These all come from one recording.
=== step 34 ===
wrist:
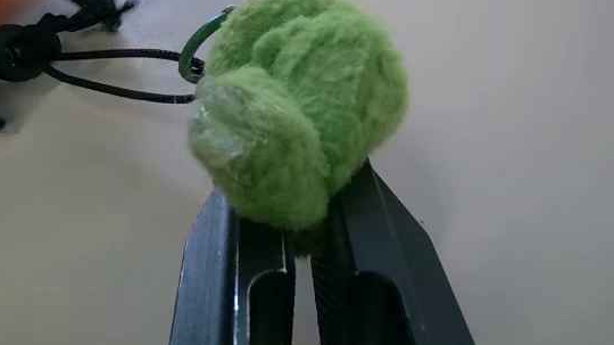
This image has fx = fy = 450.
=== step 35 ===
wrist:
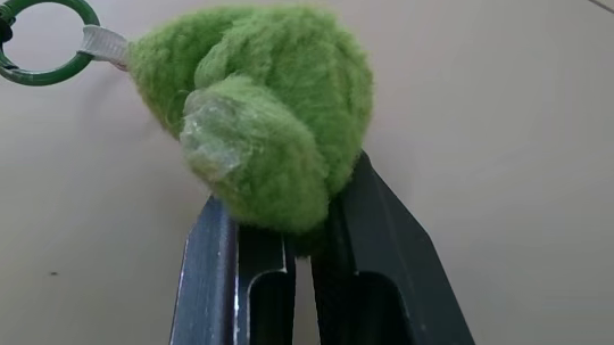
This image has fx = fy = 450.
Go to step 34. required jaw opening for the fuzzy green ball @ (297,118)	0.032 metres.
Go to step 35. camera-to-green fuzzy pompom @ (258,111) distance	0.063 metres.
